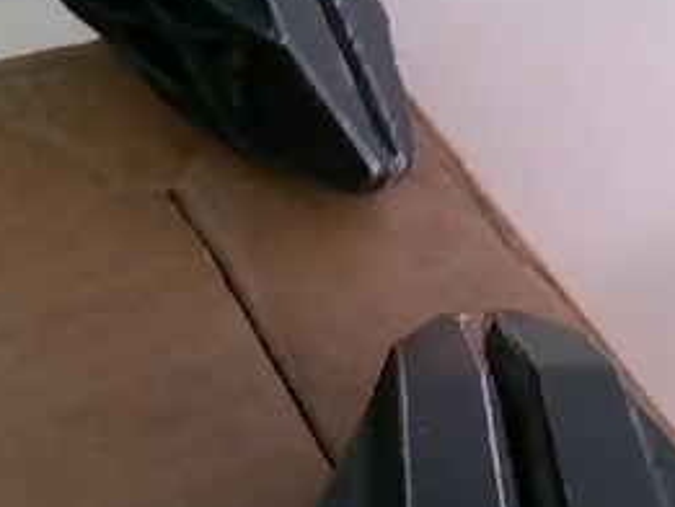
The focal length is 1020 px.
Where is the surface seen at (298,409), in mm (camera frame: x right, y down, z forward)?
(-4, 16, 104)

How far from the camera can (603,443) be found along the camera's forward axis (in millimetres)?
69

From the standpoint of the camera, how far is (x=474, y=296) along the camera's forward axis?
4.50 inches

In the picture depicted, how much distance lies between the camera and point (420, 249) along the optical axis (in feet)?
0.385

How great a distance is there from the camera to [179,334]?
109mm

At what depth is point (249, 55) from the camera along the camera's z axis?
4.49 inches

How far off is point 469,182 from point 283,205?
0.90 inches

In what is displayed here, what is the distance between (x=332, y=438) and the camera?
102mm

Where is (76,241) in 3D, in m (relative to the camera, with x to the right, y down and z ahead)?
(-0.029, -0.001, 0.116)

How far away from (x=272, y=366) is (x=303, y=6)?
4.0cm

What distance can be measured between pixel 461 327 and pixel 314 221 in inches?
1.11

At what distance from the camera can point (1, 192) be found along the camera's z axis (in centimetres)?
12.0

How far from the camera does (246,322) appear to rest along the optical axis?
11.1cm

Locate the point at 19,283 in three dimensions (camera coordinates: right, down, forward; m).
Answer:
(-0.034, 0.003, 0.112)

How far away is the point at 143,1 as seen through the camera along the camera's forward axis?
0.389 feet
